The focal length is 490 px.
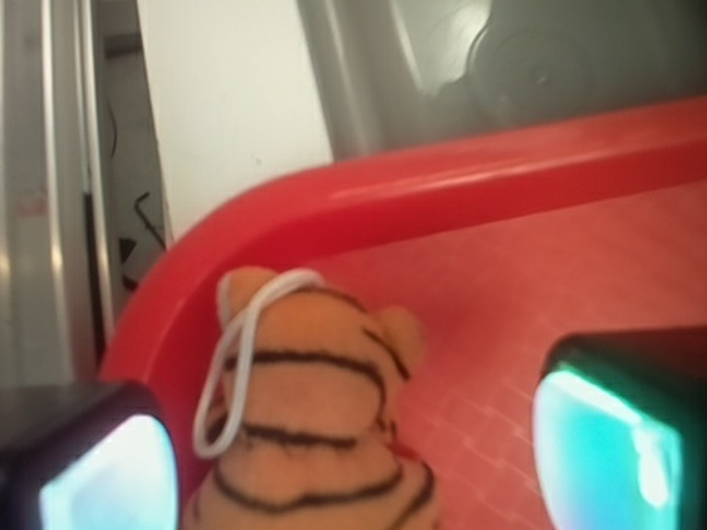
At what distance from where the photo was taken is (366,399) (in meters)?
0.08

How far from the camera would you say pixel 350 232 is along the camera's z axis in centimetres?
11.6

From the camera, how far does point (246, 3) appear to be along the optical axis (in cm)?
12.8

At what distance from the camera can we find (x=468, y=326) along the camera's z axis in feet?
0.38

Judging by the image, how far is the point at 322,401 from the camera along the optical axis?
8.1 centimetres

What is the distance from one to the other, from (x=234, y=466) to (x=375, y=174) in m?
0.07

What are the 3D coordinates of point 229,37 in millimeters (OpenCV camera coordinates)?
(-33, -60, 126)

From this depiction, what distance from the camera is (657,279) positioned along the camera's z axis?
0.12 metres

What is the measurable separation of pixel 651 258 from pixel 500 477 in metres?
0.07

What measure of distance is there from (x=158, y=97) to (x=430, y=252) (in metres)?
0.08

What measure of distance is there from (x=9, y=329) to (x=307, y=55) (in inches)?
3.71

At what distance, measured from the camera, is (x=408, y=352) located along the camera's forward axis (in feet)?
0.31

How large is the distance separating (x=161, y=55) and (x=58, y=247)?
57mm

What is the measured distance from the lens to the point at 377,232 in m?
0.12

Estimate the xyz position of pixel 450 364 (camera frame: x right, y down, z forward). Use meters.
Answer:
(0.022, 0.023, 0.114)

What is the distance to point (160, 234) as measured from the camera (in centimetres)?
11.8

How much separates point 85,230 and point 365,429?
7.6cm

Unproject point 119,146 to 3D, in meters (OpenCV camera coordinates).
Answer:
(-0.059, -0.029, 0.121)
